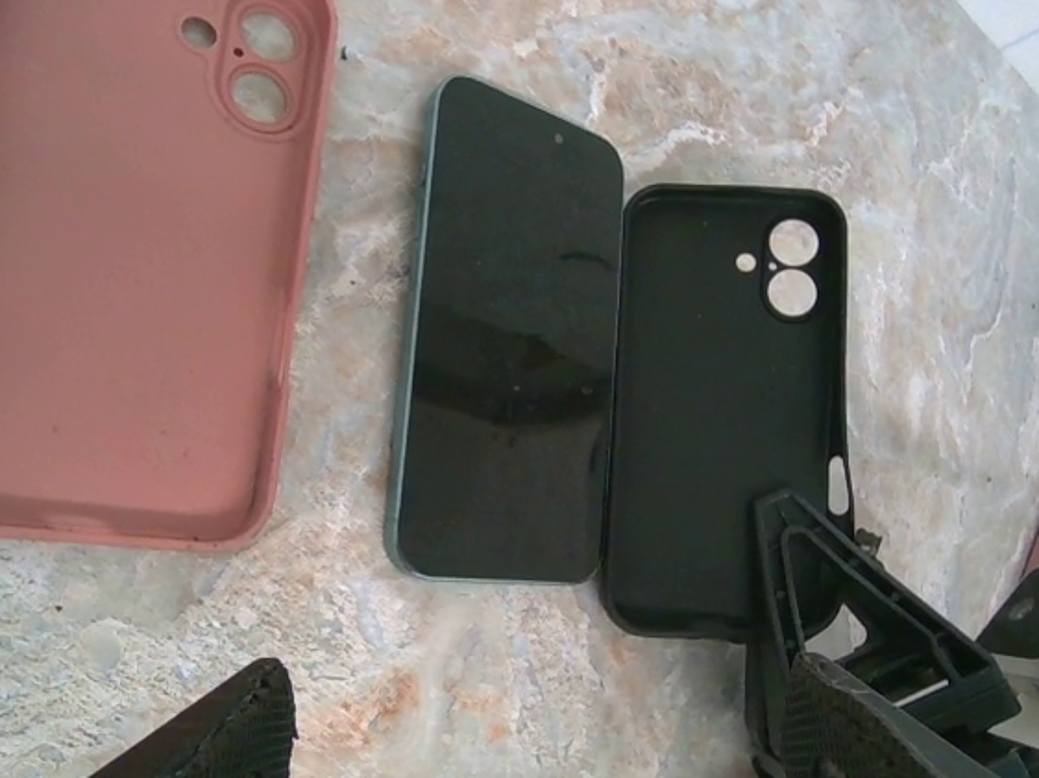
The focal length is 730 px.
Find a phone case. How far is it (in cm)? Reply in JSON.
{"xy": [729, 401], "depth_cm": 24.2}
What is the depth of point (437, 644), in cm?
20.2
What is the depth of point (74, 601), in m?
0.15
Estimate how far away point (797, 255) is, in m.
0.24
